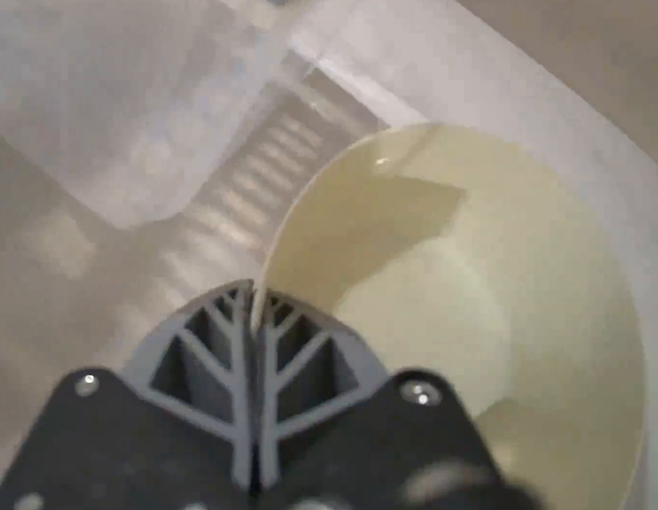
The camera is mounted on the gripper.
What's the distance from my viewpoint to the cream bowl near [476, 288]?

8.4in

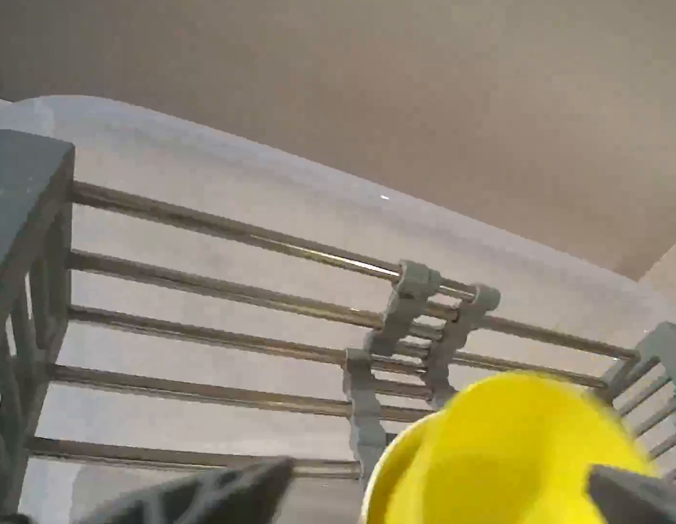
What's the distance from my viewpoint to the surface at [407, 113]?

34.3in

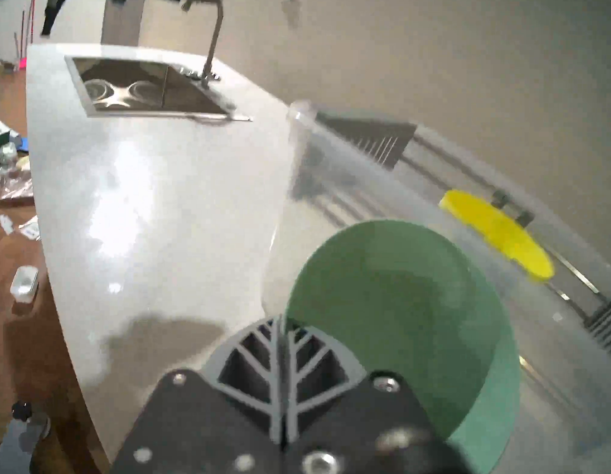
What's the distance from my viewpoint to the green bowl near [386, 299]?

6.8in

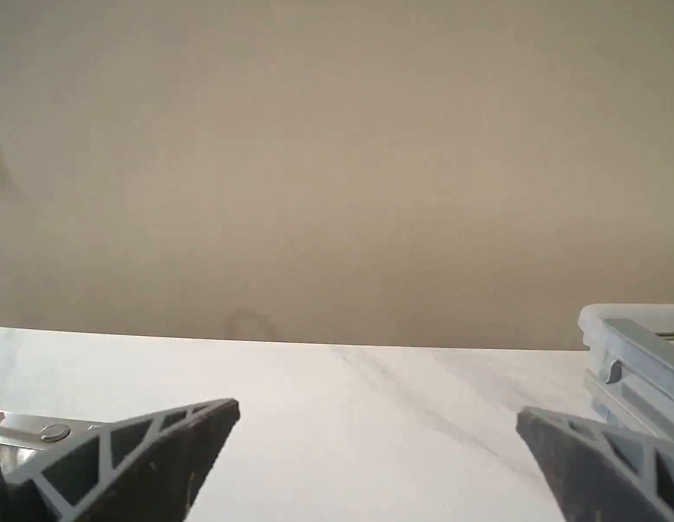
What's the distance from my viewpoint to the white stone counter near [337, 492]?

17.3in

